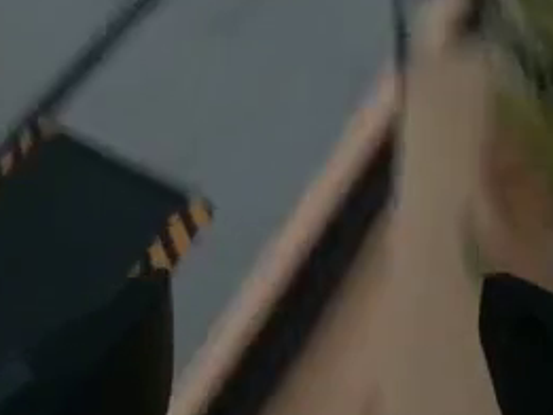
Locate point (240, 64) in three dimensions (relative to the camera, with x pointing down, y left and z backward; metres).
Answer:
(-0.327, 0.082, -1.560)

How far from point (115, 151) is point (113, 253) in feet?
0.830

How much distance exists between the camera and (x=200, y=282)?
1.291 meters

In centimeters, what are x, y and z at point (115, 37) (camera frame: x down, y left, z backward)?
(-41.9, 39.5, -167.3)

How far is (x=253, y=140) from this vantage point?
56.81 inches

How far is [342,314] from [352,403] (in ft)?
0.136

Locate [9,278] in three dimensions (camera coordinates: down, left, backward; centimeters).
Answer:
(14.0, 52.8, -135.8)

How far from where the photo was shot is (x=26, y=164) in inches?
59.38

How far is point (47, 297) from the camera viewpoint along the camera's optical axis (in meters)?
1.321

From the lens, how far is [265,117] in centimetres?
146.8

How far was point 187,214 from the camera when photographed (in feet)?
4.508

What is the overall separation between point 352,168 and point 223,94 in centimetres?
120.5

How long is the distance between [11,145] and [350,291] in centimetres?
138.1

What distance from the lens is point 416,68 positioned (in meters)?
0.195

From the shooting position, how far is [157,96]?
154.9 centimetres

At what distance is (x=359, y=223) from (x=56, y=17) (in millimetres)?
1616

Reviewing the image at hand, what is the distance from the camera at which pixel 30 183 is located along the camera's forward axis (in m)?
1.477
